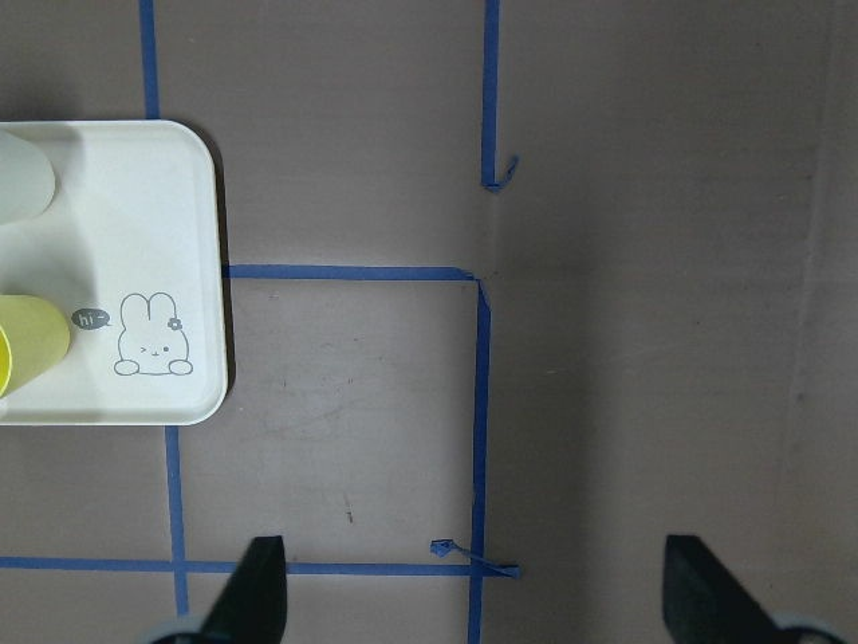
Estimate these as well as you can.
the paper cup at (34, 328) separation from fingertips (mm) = 386
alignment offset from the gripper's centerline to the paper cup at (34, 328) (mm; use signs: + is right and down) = [-283, -26]
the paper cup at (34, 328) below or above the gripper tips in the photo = above
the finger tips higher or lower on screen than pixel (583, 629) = higher
